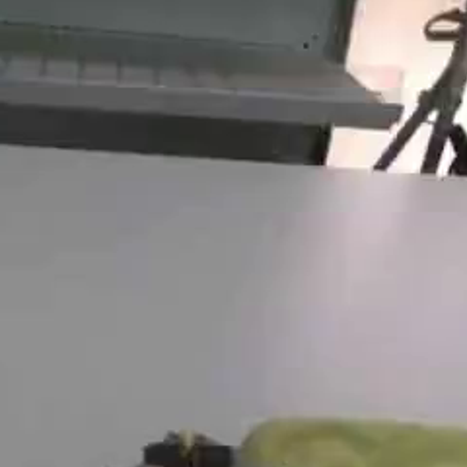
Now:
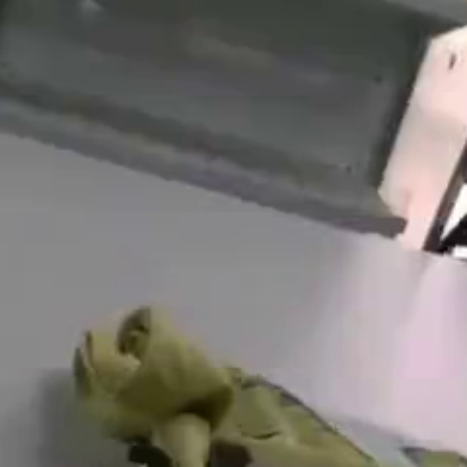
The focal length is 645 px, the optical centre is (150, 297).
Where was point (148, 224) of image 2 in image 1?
[202, 278]
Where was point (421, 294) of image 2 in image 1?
out of view
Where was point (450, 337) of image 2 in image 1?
out of view
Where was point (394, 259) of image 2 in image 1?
out of view
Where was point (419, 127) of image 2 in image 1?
out of view
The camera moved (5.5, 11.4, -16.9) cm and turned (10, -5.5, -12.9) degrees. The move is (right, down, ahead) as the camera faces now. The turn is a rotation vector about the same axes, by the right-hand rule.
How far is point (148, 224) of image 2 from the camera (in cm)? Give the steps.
Match in image 1: (202, 278)
Lens distortion: small
With the camera's turn undone = (202, 278) rotated by (-10, 5.5, 12.9) degrees = (256, 410)
Shift in y = 410 - 224 = 186 px
Pixels from centre = 410 - 297 = 113 px
Depth = (focal length * move down - pixels from centre * move ahead) / shift = (645 * 11.4 - 113 * (-16.9)) / 186 = (7353 - (-1909.7)) / 186 = 9262.7 / 186 = 49.8 cm
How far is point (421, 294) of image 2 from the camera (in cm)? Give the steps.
Match in image 1: out of view, so can't triangulate
Estimated depth: about 50.6 cm
